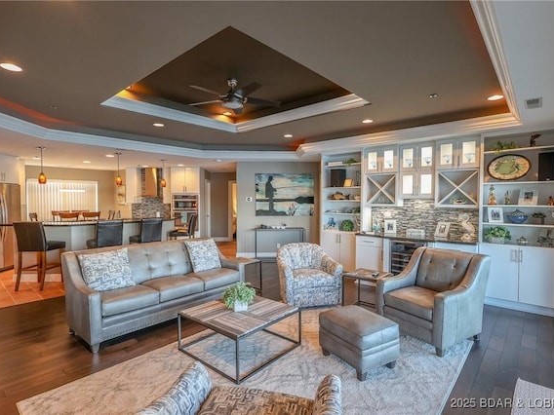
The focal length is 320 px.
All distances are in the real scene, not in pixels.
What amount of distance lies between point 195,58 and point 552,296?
5109 mm

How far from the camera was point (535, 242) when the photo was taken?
4.41 m

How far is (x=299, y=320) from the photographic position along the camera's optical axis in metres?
3.22

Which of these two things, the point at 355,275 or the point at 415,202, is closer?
the point at 355,275

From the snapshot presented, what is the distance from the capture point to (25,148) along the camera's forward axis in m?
6.05

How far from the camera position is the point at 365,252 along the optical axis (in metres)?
5.60

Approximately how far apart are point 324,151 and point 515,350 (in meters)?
4.33

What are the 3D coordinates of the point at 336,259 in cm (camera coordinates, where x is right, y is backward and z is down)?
(118, -632, 104)

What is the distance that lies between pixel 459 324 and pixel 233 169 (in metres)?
7.99

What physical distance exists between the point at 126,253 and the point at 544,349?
4.71 metres

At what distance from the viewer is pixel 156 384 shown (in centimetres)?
263

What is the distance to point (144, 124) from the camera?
5.07 metres

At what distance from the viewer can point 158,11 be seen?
2.05 metres

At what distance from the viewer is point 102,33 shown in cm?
232

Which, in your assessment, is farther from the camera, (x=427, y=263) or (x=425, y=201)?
(x=425, y=201)

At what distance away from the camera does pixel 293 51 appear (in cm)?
260

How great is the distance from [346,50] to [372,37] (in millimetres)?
244

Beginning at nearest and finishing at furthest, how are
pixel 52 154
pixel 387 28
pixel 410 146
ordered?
pixel 387 28, pixel 410 146, pixel 52 154

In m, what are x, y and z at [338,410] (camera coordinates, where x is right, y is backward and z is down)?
(0.25, -1.28, 0.82)

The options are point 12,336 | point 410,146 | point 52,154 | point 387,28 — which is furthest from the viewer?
point 52,154

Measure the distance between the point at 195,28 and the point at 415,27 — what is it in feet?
5.16

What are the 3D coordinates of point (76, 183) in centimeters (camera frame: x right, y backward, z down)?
(-640, -1018, -77)

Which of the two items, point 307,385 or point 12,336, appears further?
point 12,336
